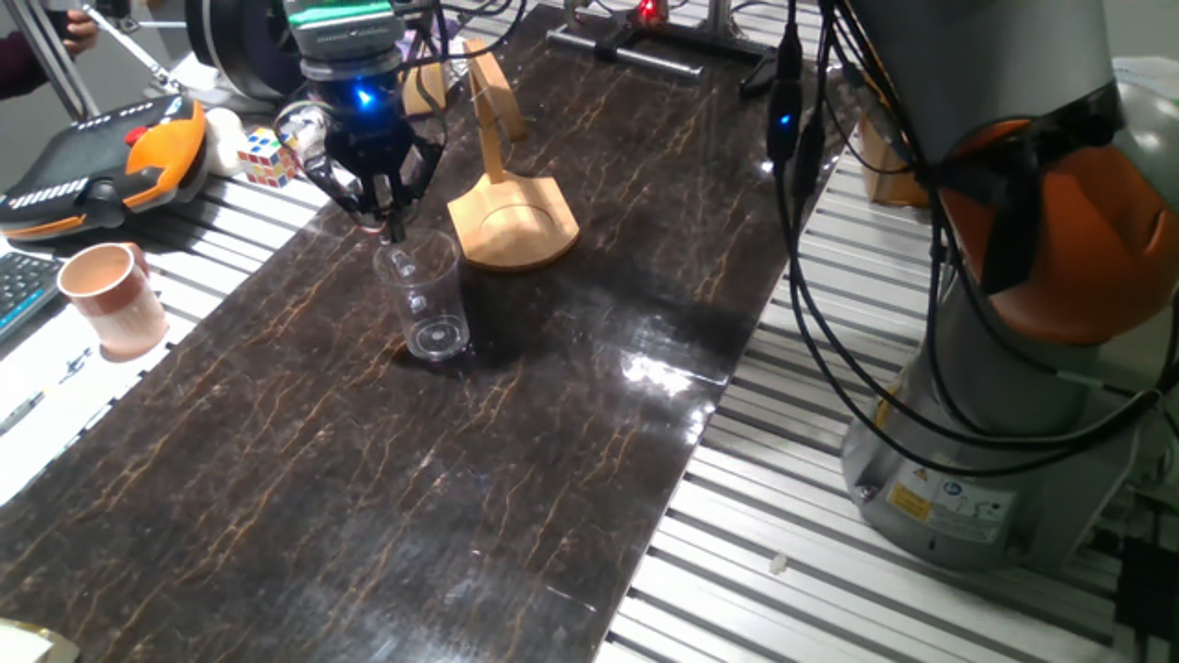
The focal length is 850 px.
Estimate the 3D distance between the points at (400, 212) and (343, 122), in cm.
11.4
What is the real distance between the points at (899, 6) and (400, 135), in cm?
47.4
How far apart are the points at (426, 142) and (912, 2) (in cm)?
48.0
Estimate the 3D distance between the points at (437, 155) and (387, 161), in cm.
4.8
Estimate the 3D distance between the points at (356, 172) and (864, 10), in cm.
48.6
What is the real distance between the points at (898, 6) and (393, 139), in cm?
47.7
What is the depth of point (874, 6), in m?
0.49
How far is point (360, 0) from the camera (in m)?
0.71
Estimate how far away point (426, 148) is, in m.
0.81
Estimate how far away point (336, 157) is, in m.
0.79
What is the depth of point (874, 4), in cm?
48.9
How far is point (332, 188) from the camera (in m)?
0.80
